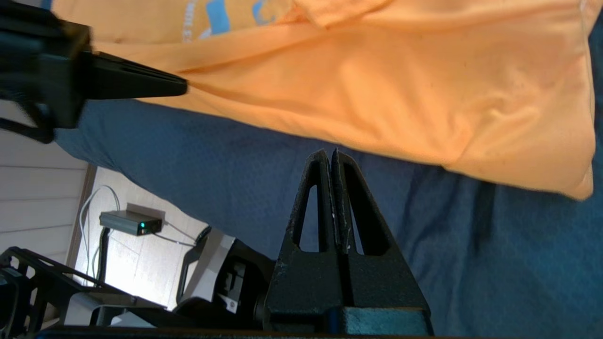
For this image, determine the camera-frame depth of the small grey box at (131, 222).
approx. 1083 millimeters
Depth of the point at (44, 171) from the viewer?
approx. 1158 millimeters
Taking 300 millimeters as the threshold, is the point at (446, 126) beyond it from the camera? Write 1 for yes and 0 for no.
0
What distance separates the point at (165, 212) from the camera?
approx. 1133 millimeters
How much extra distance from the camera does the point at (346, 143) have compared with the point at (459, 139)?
approx. 37 millimeters
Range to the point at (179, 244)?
approx. 1093 millimeters
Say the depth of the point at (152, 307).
approx. 437 millimeters
